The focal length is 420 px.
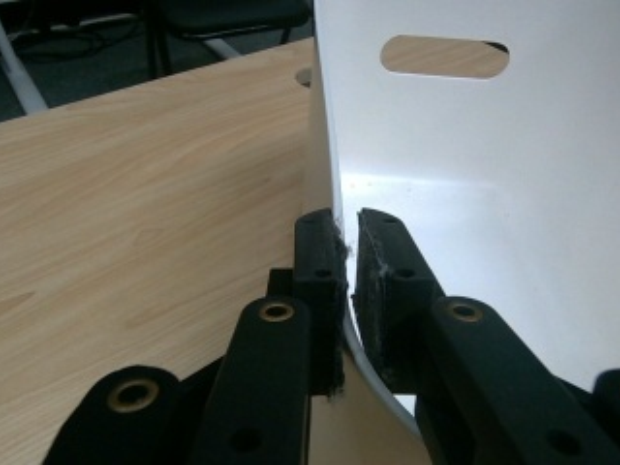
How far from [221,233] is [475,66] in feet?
1.259

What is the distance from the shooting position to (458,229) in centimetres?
29.3

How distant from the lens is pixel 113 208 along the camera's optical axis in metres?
0.298

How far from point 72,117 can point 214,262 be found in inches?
8.50

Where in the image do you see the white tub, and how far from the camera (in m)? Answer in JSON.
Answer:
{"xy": [526, 194], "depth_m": 0.302}

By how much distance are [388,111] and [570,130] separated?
115mm

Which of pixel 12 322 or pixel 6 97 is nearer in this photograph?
pixel 12 322

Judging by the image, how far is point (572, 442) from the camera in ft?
0.156

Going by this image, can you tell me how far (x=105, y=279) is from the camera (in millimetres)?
256

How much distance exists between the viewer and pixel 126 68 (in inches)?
63.88

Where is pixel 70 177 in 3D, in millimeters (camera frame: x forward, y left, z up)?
(316, 182, 42)

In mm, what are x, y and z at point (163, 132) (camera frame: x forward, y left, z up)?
(363, 127, 87)

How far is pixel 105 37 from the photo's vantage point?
1.771 metres

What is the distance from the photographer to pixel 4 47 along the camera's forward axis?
4.669ft

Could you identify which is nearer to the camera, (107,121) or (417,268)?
(417,268)

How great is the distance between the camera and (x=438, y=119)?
0.957 ft

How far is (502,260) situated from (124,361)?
23.8 centimetres

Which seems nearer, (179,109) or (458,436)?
(458,436)
